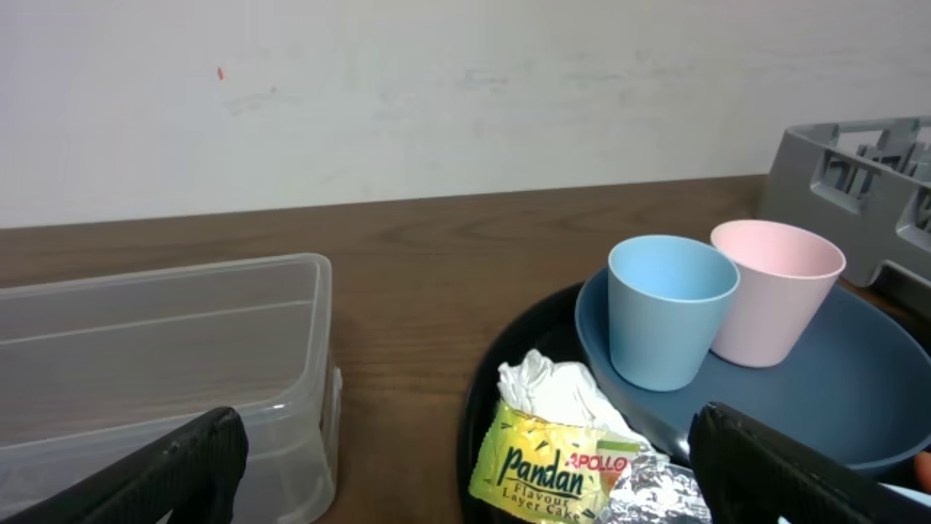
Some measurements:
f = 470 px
1. Figure out whether the white tissue lies left or right of the hand.
right
2. Tell me the sideways offset of the dark-blue plate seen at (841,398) relative to the end effector. I need it in inches. Just the number. Count right as positive.
+9.3
